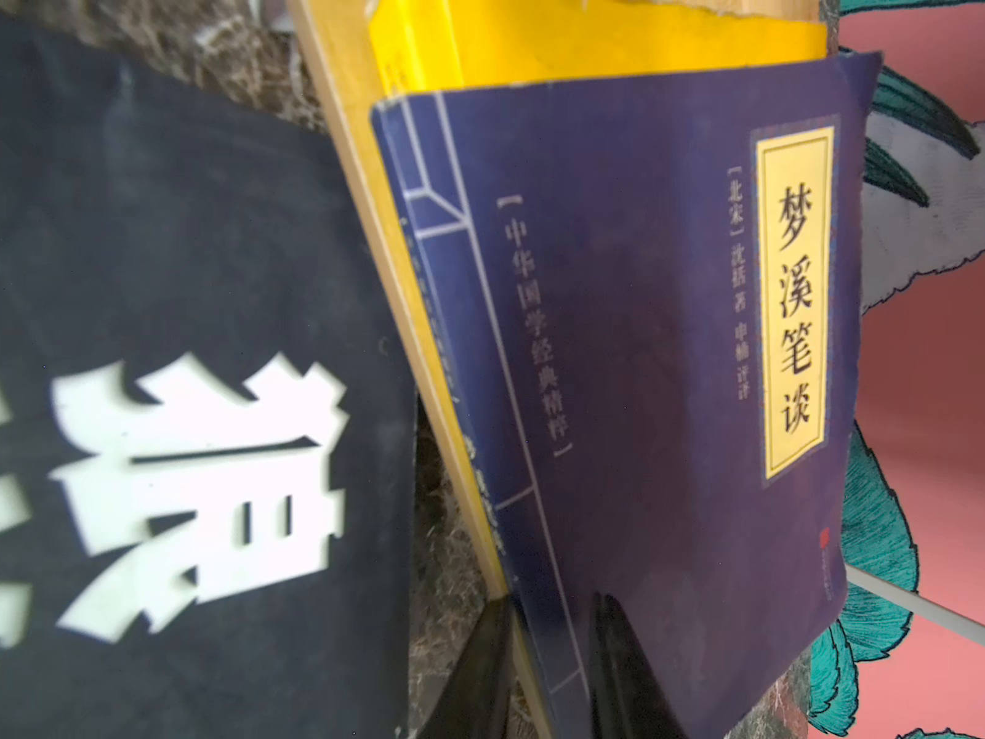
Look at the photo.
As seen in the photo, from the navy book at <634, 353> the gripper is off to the left.
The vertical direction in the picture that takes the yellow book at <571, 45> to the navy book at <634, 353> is down.
